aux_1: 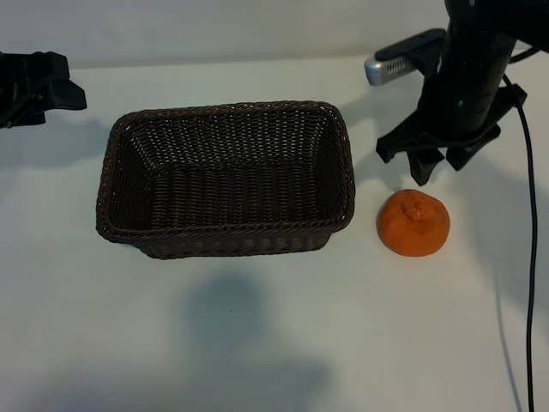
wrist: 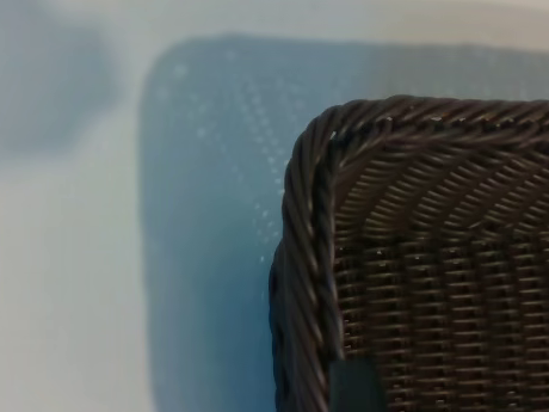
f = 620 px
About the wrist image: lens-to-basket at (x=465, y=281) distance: 16.3 centimetres
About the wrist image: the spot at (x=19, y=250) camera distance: 12.7 centimetres
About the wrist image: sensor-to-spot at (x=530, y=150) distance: 13.7 centimetres
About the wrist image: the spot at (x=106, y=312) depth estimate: 13.2 centimetres
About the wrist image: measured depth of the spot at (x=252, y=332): 14.6 centimetres
